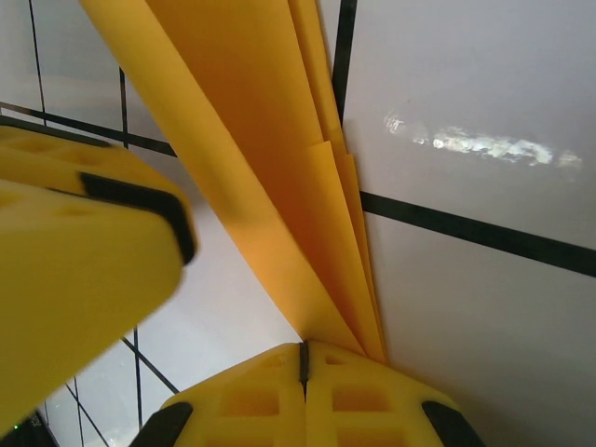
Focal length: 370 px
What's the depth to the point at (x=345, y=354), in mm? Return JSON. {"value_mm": 81}
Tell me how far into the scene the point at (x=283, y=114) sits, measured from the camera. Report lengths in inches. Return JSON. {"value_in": 3.1}
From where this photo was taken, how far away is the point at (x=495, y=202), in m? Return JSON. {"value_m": 0.061}
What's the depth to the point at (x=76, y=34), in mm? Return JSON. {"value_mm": 156}
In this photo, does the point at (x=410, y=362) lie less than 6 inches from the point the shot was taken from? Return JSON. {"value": true}
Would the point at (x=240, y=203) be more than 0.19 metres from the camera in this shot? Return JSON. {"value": false}
